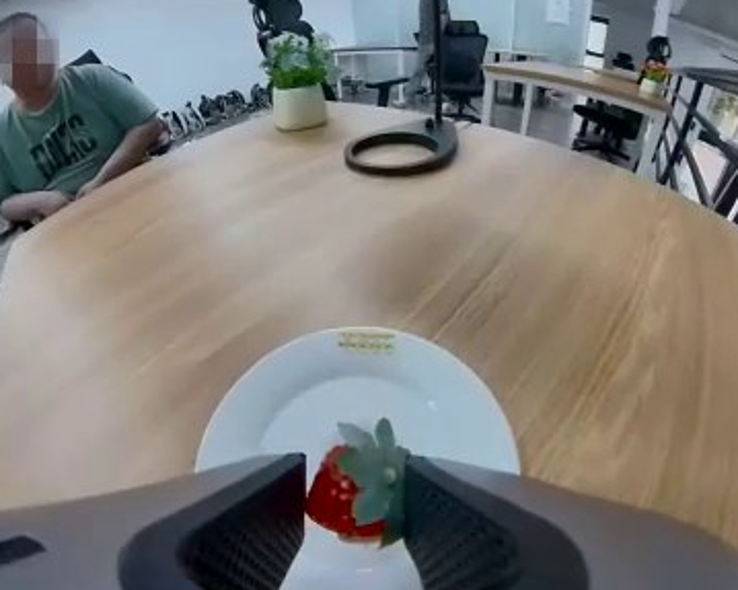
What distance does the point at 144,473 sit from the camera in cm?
13.4

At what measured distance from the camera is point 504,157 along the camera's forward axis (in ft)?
1.330

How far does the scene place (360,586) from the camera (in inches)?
3.89

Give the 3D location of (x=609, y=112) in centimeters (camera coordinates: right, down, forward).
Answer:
(195.4, -150.1, 196.7)

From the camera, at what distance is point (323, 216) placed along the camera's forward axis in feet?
1.010

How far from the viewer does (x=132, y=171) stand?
0.522m

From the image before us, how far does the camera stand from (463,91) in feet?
8.289

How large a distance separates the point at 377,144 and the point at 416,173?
12.3cm

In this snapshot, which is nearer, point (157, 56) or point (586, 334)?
point (586, 334)

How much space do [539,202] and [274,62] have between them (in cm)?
52.9

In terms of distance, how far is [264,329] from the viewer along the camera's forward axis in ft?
0.676

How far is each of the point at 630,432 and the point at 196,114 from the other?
18.746 ft

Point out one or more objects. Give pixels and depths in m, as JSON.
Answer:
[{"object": "white plate", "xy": [356, 387], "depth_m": 0.169}, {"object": "red strawberry", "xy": [346, 490], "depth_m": 0.101}]

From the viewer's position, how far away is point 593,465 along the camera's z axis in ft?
0.417

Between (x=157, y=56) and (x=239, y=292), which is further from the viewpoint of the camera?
(x=157, y=56)

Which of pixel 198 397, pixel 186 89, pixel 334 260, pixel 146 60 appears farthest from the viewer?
pixel 186 89

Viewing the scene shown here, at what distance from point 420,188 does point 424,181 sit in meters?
0.017

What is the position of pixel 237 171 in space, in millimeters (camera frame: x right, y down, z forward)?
(-196, -187, 427)
